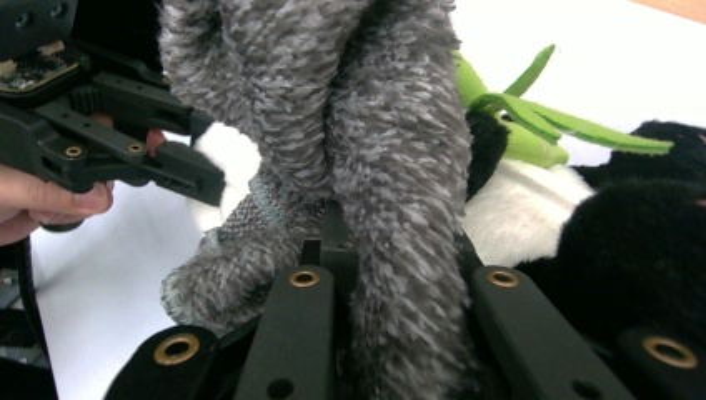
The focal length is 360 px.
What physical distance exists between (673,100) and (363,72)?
0.227 metres

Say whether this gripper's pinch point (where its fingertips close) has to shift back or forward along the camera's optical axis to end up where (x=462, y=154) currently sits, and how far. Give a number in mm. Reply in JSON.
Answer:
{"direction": "back", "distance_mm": 33}

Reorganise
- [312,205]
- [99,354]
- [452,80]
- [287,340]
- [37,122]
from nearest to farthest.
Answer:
[287,340], [452,80], [312,205], [37,122], [99,354]

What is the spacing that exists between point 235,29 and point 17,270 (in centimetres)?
40.1

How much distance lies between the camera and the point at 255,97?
7.9cm

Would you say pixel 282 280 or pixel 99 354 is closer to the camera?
pixel 282 280

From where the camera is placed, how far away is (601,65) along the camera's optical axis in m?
0.234

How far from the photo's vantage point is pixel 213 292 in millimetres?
96

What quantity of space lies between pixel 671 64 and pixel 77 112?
33.4 centimetres

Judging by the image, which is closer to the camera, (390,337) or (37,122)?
(390,337)

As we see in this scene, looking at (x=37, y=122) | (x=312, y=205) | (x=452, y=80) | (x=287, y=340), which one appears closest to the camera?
(x=287, y=340)

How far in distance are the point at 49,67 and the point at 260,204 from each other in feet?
0.431

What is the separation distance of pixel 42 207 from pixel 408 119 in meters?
0.192

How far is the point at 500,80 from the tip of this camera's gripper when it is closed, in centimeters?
19.5

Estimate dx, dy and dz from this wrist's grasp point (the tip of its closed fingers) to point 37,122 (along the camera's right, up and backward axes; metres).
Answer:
(-0.138, 0.038, -0.035)

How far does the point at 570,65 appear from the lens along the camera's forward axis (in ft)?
0.792

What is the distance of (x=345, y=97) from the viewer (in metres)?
0.082

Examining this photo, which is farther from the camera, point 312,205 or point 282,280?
point 312,205

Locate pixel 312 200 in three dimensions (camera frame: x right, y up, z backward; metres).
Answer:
(-0.011, 0.000, -0.103)

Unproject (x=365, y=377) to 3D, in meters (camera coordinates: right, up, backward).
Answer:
(0.003, -0.035, -0.071)

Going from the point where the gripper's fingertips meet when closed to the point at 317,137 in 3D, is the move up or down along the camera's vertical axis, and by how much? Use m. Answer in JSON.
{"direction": "up", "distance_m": 0.021}

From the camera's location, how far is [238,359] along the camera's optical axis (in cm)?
6.7

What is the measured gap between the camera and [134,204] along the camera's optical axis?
1.127ft

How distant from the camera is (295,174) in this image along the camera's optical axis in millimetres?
92

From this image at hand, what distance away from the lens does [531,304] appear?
0.064 m

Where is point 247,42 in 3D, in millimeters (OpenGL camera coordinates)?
(-21, 32, -72)

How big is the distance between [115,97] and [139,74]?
0.061ft
